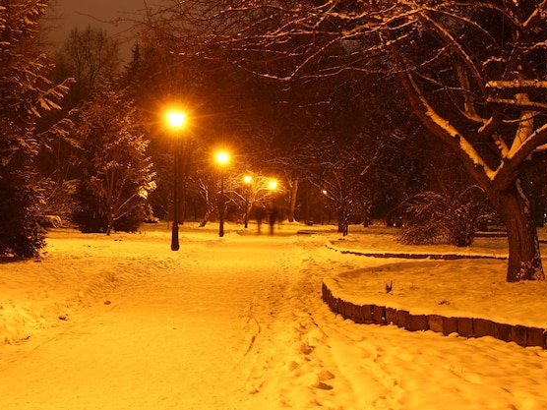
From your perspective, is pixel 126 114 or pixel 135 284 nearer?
pixel 135 284

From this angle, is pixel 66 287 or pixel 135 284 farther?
pixel 135 284

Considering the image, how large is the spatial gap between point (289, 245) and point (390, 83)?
1375 cm

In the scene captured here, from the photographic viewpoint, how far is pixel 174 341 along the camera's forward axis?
24.3ft

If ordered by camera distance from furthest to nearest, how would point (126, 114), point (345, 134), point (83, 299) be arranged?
point (345, 134)
point (126, 114)
point (83, 299)

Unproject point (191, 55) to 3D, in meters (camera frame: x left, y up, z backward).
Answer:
(1.32, 2.40, -8.71)

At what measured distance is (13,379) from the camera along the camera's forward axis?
18.6 feet

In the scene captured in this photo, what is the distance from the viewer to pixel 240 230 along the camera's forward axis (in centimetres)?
4083

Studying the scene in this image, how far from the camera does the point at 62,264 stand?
14.2 meters

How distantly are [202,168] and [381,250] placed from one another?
28.9 meters

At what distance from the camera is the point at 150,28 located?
8174 mm

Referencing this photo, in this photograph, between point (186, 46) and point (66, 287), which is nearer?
point (186, 46)

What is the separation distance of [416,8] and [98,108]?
2532cm

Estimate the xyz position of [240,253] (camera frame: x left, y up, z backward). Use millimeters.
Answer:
(1325, -1936, -21803)

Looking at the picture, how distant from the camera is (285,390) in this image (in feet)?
17.0

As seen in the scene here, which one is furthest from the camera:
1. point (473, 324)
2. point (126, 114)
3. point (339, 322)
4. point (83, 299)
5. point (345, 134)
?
point (345, 134)

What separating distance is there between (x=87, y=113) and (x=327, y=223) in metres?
47.1

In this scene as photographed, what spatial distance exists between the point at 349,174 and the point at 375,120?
40.8ft

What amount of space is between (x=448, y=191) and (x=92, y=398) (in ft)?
62.3

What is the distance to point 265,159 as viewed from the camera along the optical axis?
48027 mm

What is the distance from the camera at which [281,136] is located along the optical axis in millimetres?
48882

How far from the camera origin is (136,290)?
39.4ft

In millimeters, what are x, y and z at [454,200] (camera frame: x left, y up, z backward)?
(-6938, 190, -20926)
